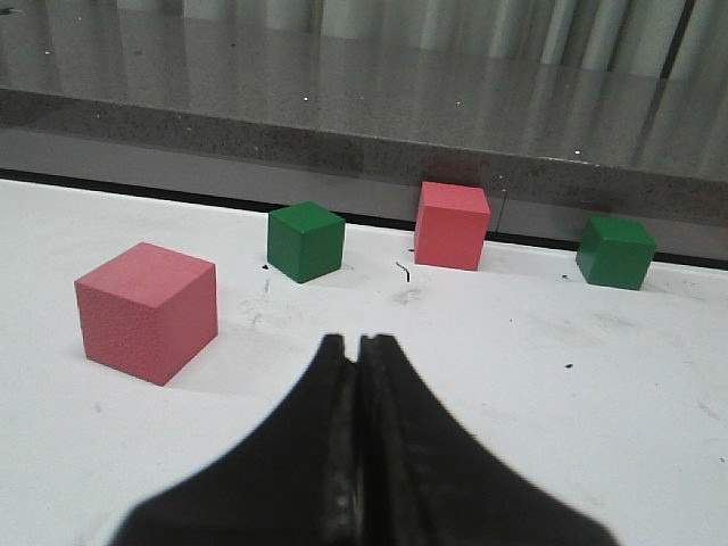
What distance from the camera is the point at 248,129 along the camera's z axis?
552mm

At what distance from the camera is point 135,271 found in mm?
354

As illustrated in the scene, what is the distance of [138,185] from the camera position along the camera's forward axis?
1.958ft

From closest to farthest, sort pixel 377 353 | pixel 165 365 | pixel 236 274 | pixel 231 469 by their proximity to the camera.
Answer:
pixel 231 469
pixel 377 353
pixel 165 365
pixel 236 274

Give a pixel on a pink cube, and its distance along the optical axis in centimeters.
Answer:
(147, 311), 32.6 centimeters

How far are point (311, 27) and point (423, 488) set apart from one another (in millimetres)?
1173

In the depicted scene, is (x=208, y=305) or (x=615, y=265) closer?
(x=208, y=305)

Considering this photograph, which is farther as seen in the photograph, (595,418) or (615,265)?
(615,265)

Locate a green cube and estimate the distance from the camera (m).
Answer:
(304, 239), 0.454 m

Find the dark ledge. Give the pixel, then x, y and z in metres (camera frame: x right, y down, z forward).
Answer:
[365,137], at (0.001, -0.108, 0.546)

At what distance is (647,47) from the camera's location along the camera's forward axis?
1.068 meters

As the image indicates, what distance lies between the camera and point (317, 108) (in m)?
0.613

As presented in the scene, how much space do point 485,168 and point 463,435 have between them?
0.495m

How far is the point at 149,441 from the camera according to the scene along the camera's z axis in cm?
31.2

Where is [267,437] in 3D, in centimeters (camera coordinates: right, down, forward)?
(-1.3, 2.5, 7.3)

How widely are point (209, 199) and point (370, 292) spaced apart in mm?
229

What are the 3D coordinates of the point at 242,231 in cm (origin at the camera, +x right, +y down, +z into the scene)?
(-11.9, -1.6, 54.6)

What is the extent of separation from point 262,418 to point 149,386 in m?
0.076

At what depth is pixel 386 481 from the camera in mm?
72

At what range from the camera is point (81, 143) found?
57.7 cm
